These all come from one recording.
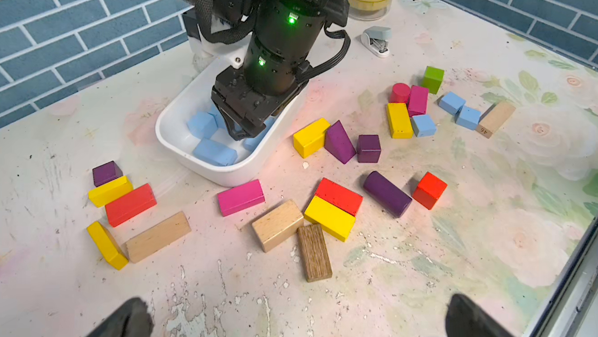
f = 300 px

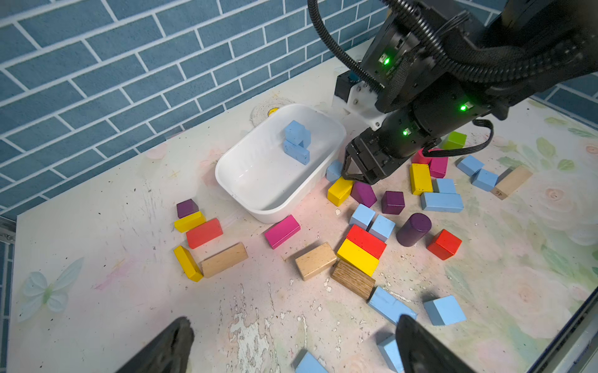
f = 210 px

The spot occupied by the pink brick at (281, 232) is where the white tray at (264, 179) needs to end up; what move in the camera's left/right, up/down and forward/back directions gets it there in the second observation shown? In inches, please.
1.5in right / 3.6in down / 2.7in back

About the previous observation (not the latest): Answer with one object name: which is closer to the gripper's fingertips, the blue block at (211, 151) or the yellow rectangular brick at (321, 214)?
the yellow rectangular brick

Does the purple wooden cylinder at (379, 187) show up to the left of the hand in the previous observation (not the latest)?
no

